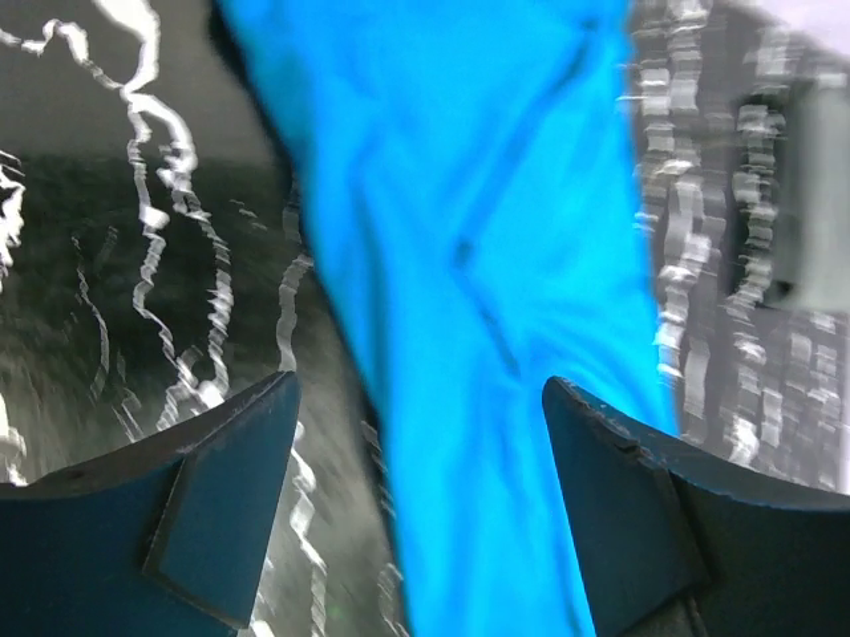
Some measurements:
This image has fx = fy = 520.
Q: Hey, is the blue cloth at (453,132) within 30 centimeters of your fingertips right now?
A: Yes.
